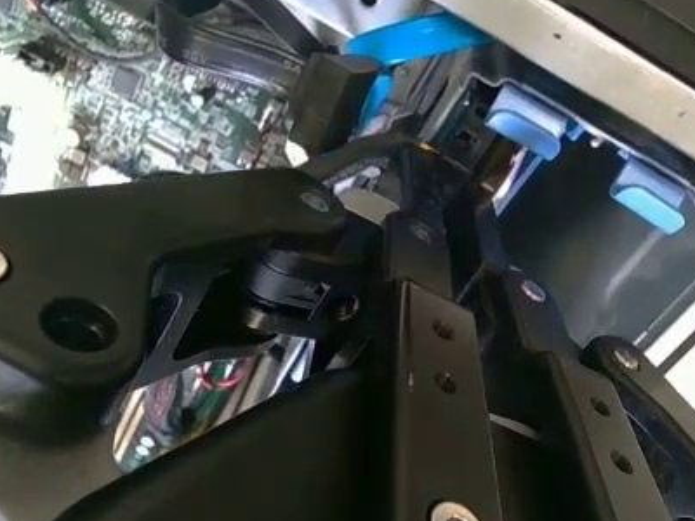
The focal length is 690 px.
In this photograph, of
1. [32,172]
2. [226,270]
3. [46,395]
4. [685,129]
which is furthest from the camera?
[32,172]

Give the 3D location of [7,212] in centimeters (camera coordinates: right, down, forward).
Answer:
(-3.8, -0.6, 8.1)

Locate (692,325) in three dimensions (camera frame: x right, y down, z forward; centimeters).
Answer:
(7.8, 1.5, 15.0)

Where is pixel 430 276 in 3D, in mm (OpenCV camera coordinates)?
(13, 3, 109)

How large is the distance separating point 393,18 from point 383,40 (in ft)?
0.213

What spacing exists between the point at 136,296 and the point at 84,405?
1.4 centimetres

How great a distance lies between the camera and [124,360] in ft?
0.237

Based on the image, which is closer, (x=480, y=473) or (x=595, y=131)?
(x=480, y=473)

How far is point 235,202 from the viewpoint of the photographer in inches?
4.05

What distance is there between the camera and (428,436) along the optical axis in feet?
0.247

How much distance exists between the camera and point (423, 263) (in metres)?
0.112

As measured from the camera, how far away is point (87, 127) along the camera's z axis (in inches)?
12.60

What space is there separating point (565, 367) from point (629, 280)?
9.6cm

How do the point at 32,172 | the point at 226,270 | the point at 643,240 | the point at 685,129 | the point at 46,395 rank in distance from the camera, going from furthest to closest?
the point at 32,172
the point at 643,240
the point at 685,129
the point at 226,270
the point at 46,395

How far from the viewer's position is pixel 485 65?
0.457 ft

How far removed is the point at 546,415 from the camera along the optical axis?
0.309ft

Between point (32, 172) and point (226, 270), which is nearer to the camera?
point (226, 270)

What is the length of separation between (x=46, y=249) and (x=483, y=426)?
0.175 feet

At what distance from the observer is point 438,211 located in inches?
5.25

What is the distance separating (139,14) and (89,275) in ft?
0.804

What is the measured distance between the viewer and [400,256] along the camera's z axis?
0.360 feet
